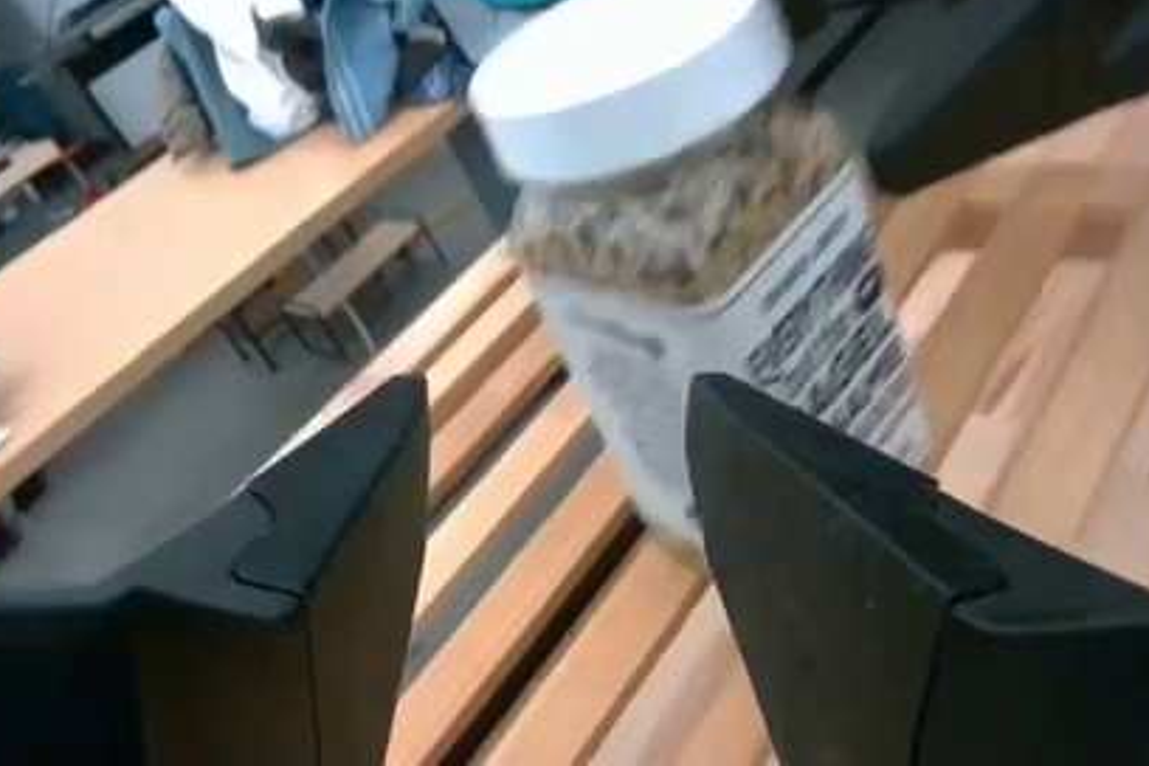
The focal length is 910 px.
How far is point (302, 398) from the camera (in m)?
2.436
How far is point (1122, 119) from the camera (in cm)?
23.8
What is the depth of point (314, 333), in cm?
266.4
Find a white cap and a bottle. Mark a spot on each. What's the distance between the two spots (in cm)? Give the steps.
White cap: at (646, 60), depth ≈ 13.3 cm
Bottle: at (691, 240), depth ≈ 13.6 cm
Difference across the image ≈ 2.7 cm
Depth difference = 13.6 - 13.3 = 0.3 cm
Straight-line distance = √(difference across the image² + depth difference²) = √(2.7² + 0.3²) = 2.7 cm
